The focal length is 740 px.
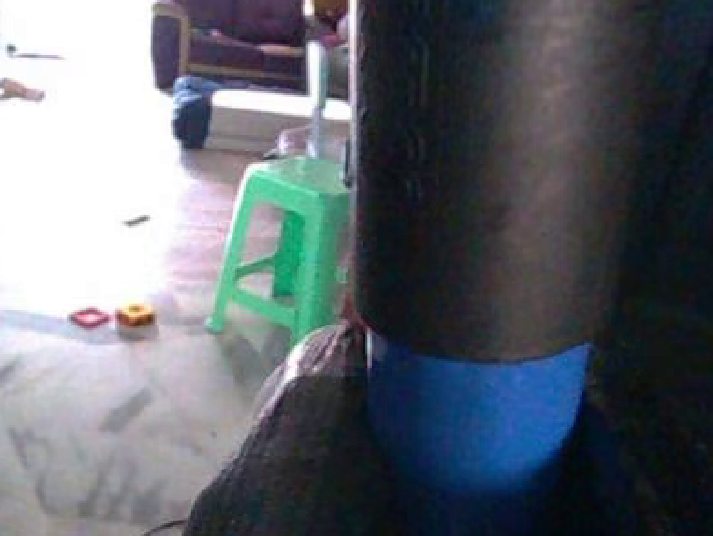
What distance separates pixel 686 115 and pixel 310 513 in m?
0.813

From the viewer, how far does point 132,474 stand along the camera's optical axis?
123.8cm

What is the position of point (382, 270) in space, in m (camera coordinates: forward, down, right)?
(0.062, 0.000, 0.002)

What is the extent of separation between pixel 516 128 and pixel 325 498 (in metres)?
0.034

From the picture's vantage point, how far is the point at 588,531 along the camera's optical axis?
0.069 m

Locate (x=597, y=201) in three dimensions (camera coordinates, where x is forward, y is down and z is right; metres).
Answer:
(0.062, -0.006, 0.020)

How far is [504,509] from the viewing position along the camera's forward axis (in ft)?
0.223

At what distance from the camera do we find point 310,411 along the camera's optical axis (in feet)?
0.233

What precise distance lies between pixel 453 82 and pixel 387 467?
3.5 cm

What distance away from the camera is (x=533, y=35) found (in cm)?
5.5

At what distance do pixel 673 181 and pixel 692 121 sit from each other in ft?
0.213

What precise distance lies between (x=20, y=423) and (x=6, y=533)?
0.857 ft

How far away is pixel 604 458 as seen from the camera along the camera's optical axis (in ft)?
0.220

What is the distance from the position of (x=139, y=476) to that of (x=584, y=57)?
1294mm

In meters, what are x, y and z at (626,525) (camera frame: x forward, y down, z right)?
(0.063, 0.023, 0.024)

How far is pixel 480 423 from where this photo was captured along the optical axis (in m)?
0.063

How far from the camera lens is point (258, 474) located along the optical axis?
6.5 centimetres

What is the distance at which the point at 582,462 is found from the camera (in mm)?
70
